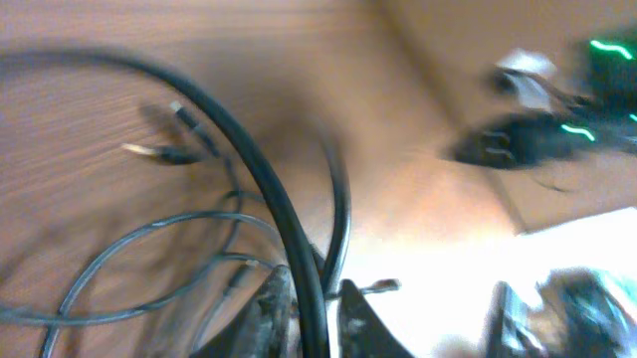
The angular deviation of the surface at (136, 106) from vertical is 90°.
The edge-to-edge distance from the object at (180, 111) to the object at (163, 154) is 13 millimeters.
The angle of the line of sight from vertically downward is 49°.
